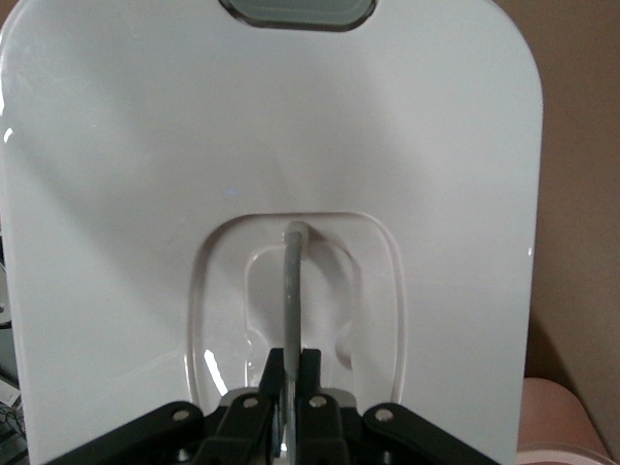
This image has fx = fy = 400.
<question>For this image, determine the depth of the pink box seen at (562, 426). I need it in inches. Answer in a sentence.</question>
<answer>From the lens, the pink box seen at (562, 426) is about 14 inches away.</answer>
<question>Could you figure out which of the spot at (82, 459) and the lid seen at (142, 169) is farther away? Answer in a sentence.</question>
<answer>Looking at the spot at (82, 459) and the lid seen at (142, 169), the one further back is the lid seen at (142, 169).</answer>
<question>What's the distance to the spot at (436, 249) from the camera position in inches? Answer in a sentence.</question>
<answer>In camera coordinates, the spot at (436, 249) has a depth of 7 inches.</answer>
